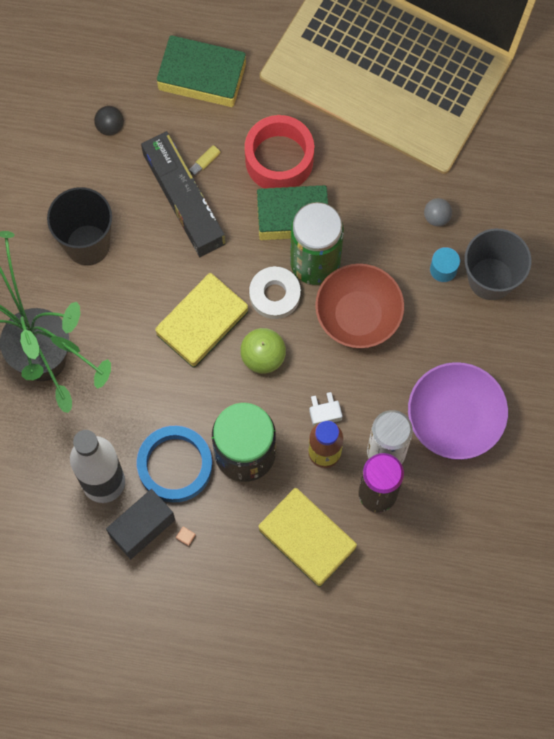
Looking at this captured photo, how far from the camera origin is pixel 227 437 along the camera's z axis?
7.314 feet

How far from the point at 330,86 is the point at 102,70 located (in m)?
0.34

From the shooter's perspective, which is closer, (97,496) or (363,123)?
(97,496)

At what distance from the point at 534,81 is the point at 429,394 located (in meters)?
0.51

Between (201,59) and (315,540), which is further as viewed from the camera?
(201,59)

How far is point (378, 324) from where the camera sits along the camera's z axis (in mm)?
2395

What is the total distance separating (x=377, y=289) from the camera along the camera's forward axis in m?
2.40

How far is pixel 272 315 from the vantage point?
2.39m

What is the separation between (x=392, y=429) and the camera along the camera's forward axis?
2.22m

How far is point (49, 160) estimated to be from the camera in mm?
2468

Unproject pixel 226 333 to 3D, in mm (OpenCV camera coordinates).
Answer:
(-71, -51, 2384)

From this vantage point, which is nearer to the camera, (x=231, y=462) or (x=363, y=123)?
(x=231, y=462)

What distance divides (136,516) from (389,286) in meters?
0.48

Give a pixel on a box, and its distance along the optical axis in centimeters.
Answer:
(183, 194), 240.8 centimeters

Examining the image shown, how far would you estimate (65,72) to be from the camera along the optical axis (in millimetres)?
2506

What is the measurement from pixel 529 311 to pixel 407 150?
292mm

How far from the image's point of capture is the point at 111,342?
239.2 cm

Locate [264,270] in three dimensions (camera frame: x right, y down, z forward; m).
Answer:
(-0.018, -0.140, 2.401)
